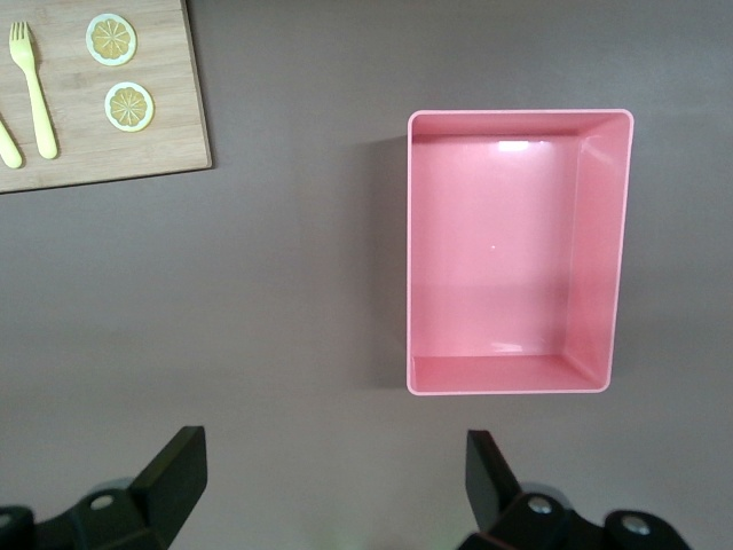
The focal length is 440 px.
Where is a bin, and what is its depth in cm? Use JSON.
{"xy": [600, 252], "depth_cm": 53.0}
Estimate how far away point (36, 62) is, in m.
0.54
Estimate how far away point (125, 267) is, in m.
0.60
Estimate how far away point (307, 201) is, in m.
0.58
